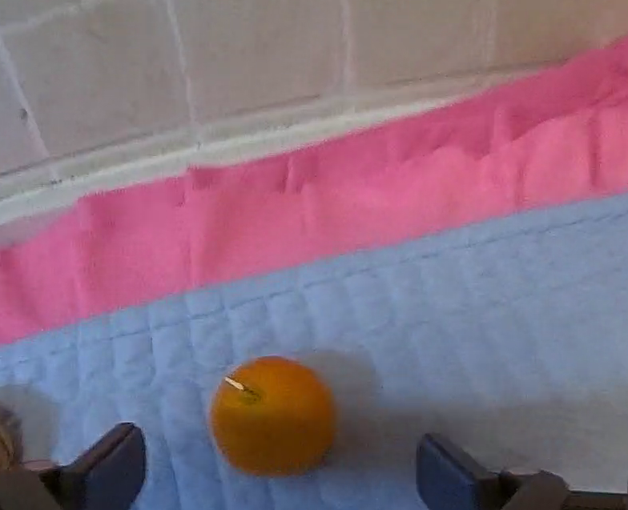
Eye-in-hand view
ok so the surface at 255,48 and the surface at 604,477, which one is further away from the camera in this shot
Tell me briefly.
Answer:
The surface at 255,48, I'd say.
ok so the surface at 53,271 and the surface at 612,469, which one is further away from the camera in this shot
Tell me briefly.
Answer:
The surface at 53,271, I'd say.
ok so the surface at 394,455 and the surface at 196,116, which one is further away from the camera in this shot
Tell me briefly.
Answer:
The surface at 196,116, I'd say.
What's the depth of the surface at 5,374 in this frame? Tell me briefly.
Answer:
Maybe 223 mm.
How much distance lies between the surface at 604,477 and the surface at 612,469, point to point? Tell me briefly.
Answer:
Best guess: 5 mm.
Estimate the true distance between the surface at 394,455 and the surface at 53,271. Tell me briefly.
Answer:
Estimated: 171 mm.
